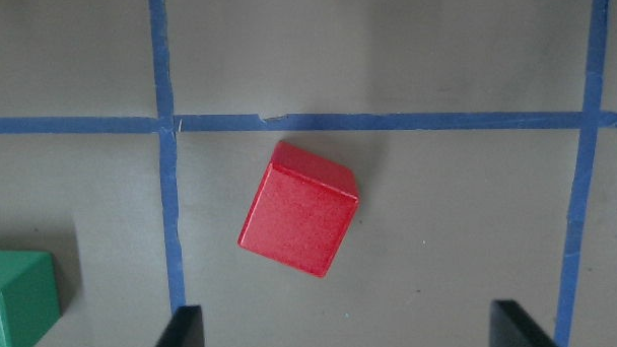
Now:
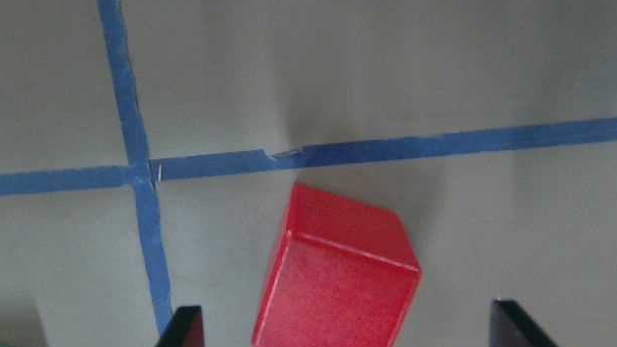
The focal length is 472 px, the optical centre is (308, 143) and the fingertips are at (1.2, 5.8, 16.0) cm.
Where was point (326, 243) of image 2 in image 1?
[296, 174]
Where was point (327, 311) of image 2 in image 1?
[292, 222]
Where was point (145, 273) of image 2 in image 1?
[161, 201]
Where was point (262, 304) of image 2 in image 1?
[248, 215]
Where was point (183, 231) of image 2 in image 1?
[192, 171]
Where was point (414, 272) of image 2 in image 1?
[354, 199]
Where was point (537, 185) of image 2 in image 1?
[455, 157]
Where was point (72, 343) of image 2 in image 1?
[98, 252]
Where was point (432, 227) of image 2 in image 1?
[377, 182]
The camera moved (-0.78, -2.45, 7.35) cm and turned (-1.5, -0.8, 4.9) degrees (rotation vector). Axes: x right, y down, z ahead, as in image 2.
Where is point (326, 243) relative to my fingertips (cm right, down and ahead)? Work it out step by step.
Same point in image 1: (296, 174)
Lens distortion: small
Corrected for the turn = (296, 174) rotated by (1.5, 0.8, -4.9) degrees = (305, 162)
Parallax in y = 162 - 243 = -81 px
Pixels from centre = 162 - 143 = 19 px
Depth = (focal length * move down - pixels from centre * move ahead) / parallax = (472 * (-2.45) - 19 * 7.35) / (-81) = (-1156.4 - 139.65) / (-81) = -1296.05 / (-81) = 16.0 cm
Right of the camera = (x - centre x) * depth / focal length = (326 - 308) * 16.0 / 472 = 0.6 cm
Down from the camera = (y - centre y) * depth / focal length = (243 - 143) * 16.0 / 472 = 3.4 cm
From the fingertips = (right, down, depth) - fingertips = (0.6, 3.4, 16.0) - (1.2, 5.8, 16.0) = (-0.6, -2.4, 0.0) cm
Would the fingertips close on that exact spot? no
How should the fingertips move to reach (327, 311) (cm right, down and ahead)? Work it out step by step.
Same point in image 1: (292, 222)
Lens distortion: small
Corrected for the turn = (292, 222) rotated by (1.5, 0.8, -4.9) degrees = (305, 210)
Parallax in y = 210 - 311 = -101 px
Pixels from centre = 210 - 143 = 67 px
Depth = (focal length * move down - pixels from centre * move ahead) / parallax = (472 * (-2.45) - 67 * 7.35) / (-101) = (-1156.4 - 492.45) / (-101) = -1648.85 / (-101) = 16.3 cm
Right of the camera = (x - centre x) * depth / focal length = (327 - 308) * 16.3 / 472 = 0.7 cm
Down from the camera = (y - centre y) * depth / focal length = (311 - 143) * 16.3 / 472 = 5.8 cm
From the fingertips = (right, down, depth) - fingertips = (0.7, 5.8, 16.3) - (1.2, 5.8, 16.0) = (-0.5, 0.0, 0.3) cm
Would the fingertips close on that exact spot? yes
